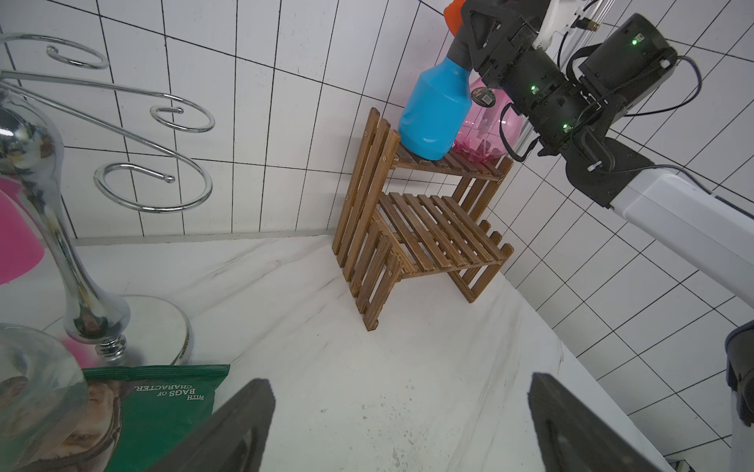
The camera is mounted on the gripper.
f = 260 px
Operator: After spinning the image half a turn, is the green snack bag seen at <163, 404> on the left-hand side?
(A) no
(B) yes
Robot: (A)
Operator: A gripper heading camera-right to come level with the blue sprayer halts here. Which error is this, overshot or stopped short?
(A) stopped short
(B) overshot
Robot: (A)
